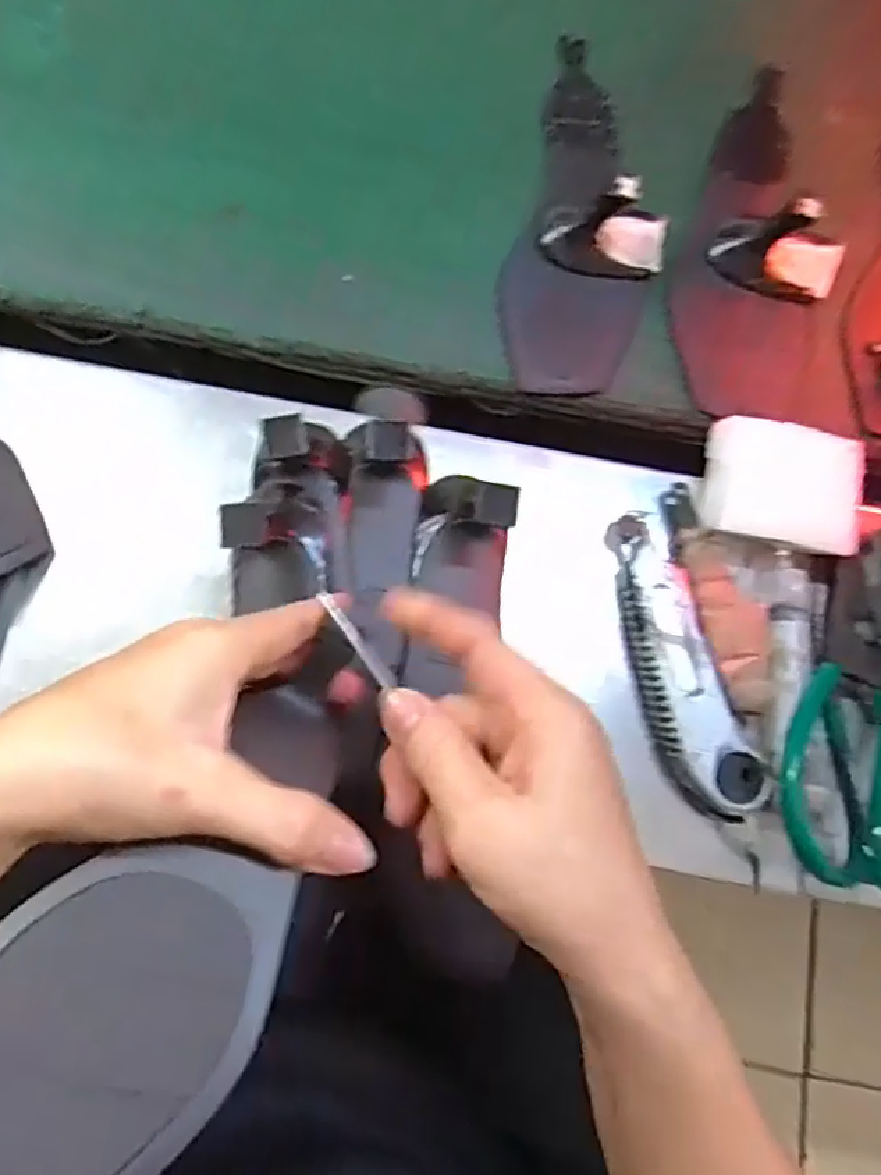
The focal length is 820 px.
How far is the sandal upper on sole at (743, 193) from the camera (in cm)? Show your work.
Edges: (771, 65), (827, 431)
Real size parallel to the image plane ≈ 21.4 cm
Size in pixels = sqrt((827 - 771)^2 + (431 - 65)^2) = 370 px
Distance from the camera = focal length * real size / size in pixels = 820 * 21.4 / 370 = 47.4 cm
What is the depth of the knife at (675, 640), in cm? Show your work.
Edges: (637, 510), (729, 821)
Real size parallel to the image plane ≈ 16.1 cm
Size in pixels = sqrt((729 - 637)^2 + (821 - 510)^2) = 324 px
Distance from the camera = focal length * real size / size in pixels = 820 * 16.1 / 324 = 40.7 cm
